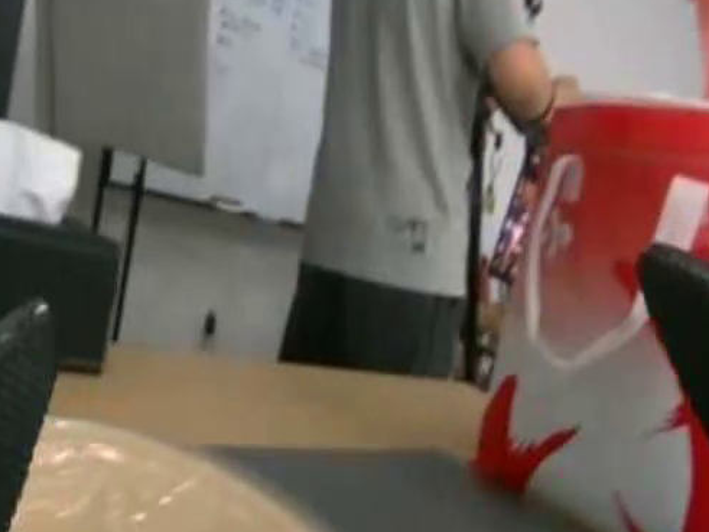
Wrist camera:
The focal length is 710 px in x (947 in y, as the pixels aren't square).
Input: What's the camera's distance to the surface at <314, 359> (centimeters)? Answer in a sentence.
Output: The surface at <314, 359> lies at roughly 136.7 cm from the camera.
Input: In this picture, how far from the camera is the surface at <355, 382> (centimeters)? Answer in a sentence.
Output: From where the picture was taken, the surface at <355, 382> is about 93.5 cm away.
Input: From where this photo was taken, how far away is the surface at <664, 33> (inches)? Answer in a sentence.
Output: From where the picture was taken, the surface at <664, 33> is about 176.2 in away.
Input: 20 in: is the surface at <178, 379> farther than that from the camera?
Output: yes
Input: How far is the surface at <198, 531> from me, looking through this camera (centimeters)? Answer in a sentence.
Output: The surface at <198, 531> sits 27.8 cm from the camera.
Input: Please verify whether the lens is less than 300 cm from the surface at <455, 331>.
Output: yes
